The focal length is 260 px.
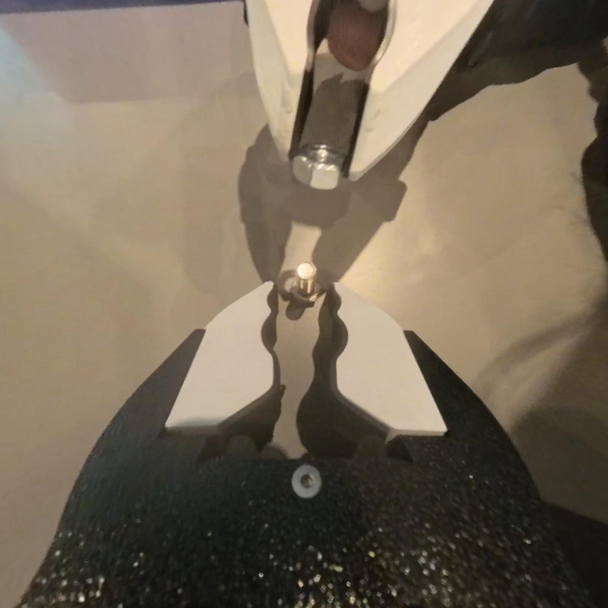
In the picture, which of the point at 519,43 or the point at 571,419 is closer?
the point at 571,419

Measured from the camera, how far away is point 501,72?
18.1 cm

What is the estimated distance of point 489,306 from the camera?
0.147 metres

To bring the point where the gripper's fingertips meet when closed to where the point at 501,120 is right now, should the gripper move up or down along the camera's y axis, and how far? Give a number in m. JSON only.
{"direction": "up", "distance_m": 0.116}

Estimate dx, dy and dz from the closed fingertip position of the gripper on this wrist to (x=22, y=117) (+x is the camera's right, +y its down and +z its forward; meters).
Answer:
(-0.193, -0.119, 0.031)

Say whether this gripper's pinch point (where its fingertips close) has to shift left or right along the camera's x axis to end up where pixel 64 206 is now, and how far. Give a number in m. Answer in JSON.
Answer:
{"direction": "left", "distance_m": 0.152}

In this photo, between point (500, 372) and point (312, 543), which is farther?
point (500, 372)

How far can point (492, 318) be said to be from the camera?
14.6cm

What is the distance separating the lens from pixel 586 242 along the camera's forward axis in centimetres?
15.5

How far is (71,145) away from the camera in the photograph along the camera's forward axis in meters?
0.170

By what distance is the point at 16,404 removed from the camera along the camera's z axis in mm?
136

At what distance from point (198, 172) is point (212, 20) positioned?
131 millimetres

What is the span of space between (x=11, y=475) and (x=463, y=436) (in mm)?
205

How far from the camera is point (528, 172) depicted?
0.165 meters

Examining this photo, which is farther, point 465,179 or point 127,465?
point 465,179

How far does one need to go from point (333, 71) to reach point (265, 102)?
147 millimetres

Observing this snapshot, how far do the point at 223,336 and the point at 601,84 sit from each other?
0.990 feet

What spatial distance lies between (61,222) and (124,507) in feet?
0.601

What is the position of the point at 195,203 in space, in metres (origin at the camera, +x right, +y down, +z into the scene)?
(-0.069, -0.064, 0.162)

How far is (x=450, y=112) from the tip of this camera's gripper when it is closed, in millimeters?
161

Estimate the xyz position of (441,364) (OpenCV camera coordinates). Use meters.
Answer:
(0.043, 0.019, 0.080)

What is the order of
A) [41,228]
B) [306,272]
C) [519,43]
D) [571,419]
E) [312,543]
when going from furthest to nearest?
[519,43]
[41,228]
[571,419]
[306,272]
[312,543]

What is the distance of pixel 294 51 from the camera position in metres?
0.071

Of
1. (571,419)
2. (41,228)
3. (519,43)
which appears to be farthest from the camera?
(519,43)

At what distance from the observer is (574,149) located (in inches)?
6.62

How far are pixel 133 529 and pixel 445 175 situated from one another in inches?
8.27

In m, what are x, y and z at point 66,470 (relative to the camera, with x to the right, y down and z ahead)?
(-0.121, 0.085, 0.130)
